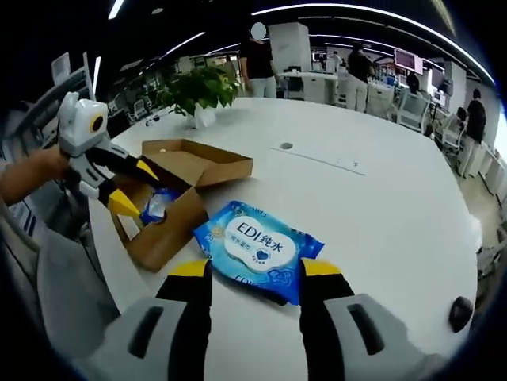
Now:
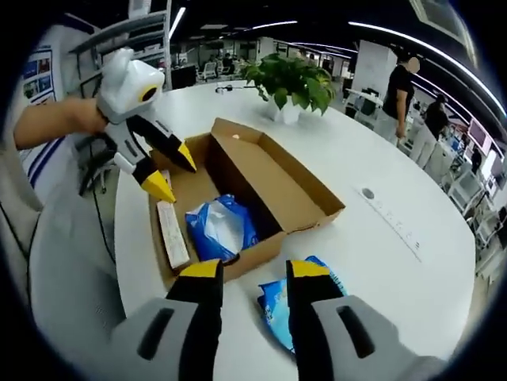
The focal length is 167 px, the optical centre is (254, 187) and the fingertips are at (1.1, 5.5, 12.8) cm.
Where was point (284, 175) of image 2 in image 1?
[204, 161]
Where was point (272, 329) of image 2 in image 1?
[215, 266]
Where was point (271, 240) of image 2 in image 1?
[185, 196]
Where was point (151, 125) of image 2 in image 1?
[108, 151]
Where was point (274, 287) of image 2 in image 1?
[202, 229]
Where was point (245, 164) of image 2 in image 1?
[171, 166]
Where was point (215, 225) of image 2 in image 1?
[156, 209]
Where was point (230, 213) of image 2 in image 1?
[163, 196]
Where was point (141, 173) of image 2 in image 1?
[104, 194]
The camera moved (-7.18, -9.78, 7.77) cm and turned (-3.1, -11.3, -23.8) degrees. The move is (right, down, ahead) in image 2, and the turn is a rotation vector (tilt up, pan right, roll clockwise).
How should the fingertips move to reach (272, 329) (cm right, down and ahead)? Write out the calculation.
In image 1: (215, 266)
Lens distortion: too large to triangulate
Depth ~ 14.8 cm
Right of the camera ~ 2.2 cm
Down from the camera ~ 17.1 cm
From the fingertips = (right, down, depth) - fingertips = (2.2, 17.1, 14.8) - (1.1, 5.5, 12.8) = (1.1, 11.6, 2.0) cm
Between the fingers? no
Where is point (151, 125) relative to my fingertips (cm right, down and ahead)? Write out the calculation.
In image 1: (108, 151)
Lens distortion: too large to triangulate
Depth ~ 18.7 cm
Right of the camera ~ -14.2 cm
Down from the camera ~ -8.6 cm
From the fingertips = (right, down, depth) - fingertips = (-14.2, -8.6, 18.7) - (1.1, 5.5, 12.8) = (-15.3, -14.1, 5.9) cm
Between the fingers? no
